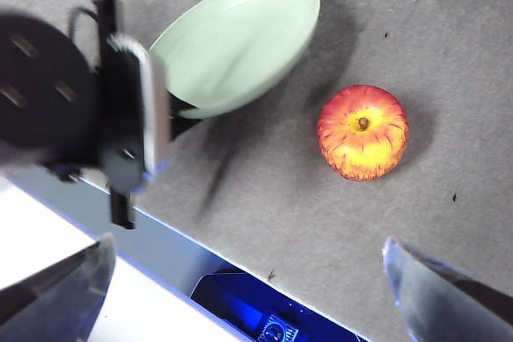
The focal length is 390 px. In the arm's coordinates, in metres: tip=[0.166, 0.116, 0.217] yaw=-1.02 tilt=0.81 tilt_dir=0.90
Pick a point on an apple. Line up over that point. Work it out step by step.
Apple: pixel (361, 133)
Where the gripper would land: (336, 296)
Offset right in the image: about 0.035 m
Offset up in the image: about 0.110 m
Image right, in the arm's axes = (cos(yaw), sin(yaw)) = (cos(-1.02), sin(-1.02)) = (0.523, -0.852)
Image up, in the arm's axes = (-sin(yaw), cos(yaw)) = (0.852, 0.523)
Move = offset right * image right + offset up * image up = 0.035 * (0.523, -0.852) + 0.110 * (0.852, 0.523) = (0.112, 0.028) m
Target = tip + move = (0.166, 0.116) + (0.112, 0.028) = (0.278, 0.144) m
Length of the move = sqrt(0.112^2 + 0.028^2) = 0.115 m
Already lined up (within 0.02 m)? 0.115 >= 0.02, so no
